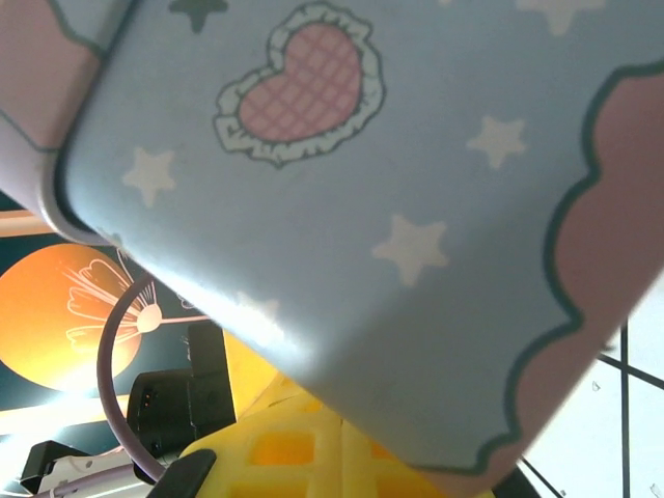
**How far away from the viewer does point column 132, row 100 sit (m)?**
Looks like 0.056 m.

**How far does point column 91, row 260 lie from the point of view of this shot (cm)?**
Its depth is about 71.0 cm.

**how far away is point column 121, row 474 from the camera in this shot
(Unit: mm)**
Its depth is about 322 mm.

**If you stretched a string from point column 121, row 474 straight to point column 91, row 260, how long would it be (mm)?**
They're about 491 mm apart.

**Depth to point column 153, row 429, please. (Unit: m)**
0.233 m or so.

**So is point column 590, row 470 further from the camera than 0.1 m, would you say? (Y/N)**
Y

